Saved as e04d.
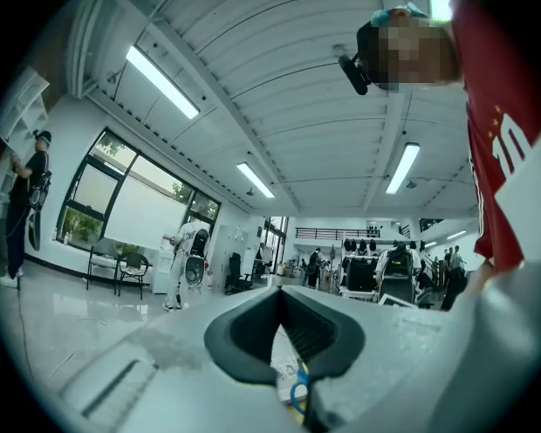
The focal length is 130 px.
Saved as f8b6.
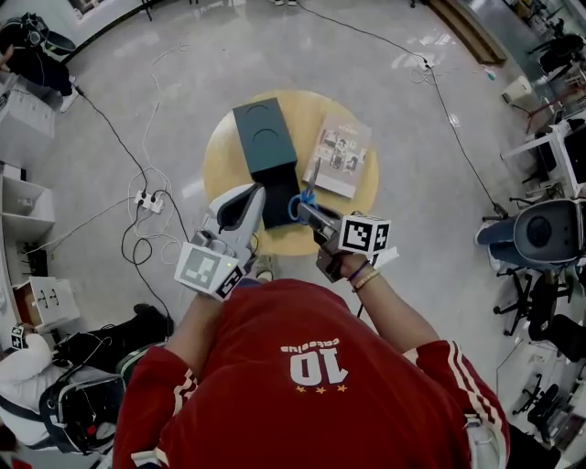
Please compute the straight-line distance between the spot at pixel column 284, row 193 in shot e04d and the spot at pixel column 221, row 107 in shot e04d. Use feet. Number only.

7.2

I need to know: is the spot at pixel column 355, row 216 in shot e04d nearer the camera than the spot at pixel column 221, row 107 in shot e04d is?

Nope.

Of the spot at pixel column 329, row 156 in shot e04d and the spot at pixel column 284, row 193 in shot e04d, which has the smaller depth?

spot at pixel column 329, row 156 in shot e04d

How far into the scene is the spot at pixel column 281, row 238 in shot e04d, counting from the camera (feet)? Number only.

16.3

